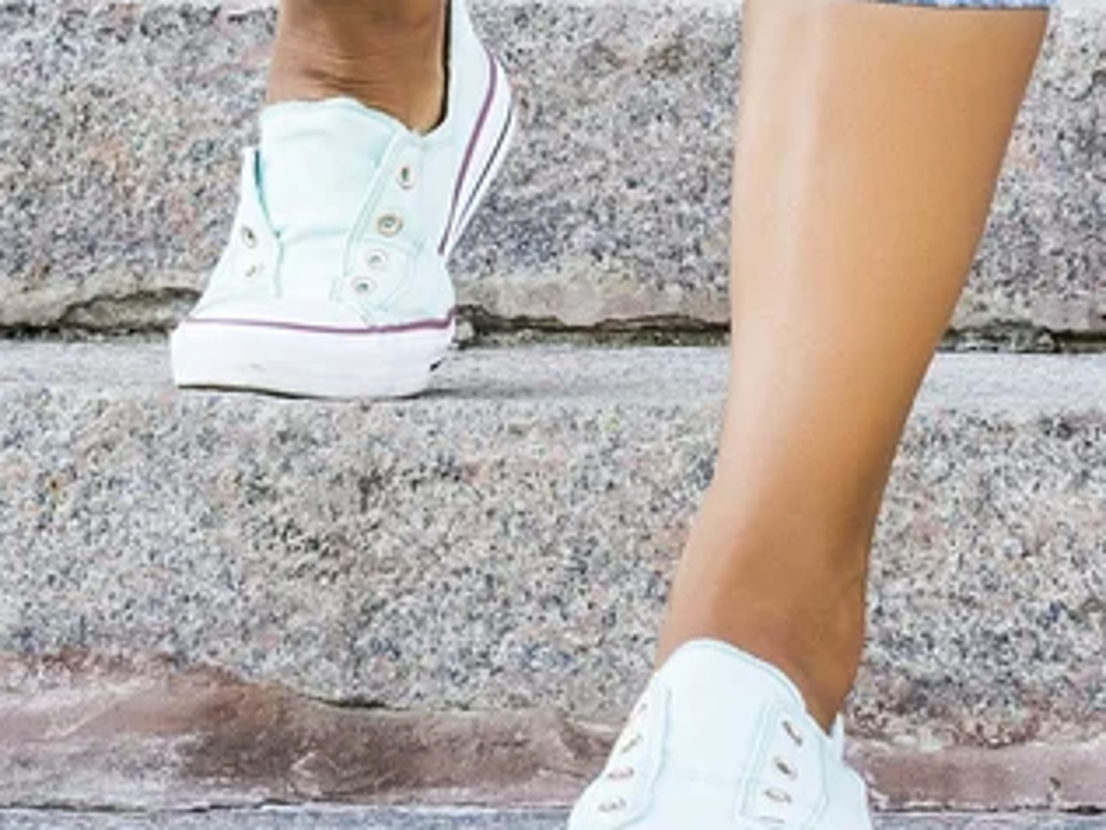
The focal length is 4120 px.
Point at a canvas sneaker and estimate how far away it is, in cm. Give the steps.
Pixel: (351, 236)
Edge pixels: (246, 386), (481, 43)
Size in pixels = √((481 - 246)² + (386 - 43)²) = 416 px
Actual size ≈ 14.5 cm
Distance = focal length × actual size / size in pixels = 4120 × 14.5 / 416 = 143.6 cm
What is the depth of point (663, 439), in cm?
142.4
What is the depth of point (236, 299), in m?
1.431
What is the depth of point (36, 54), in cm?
162.1
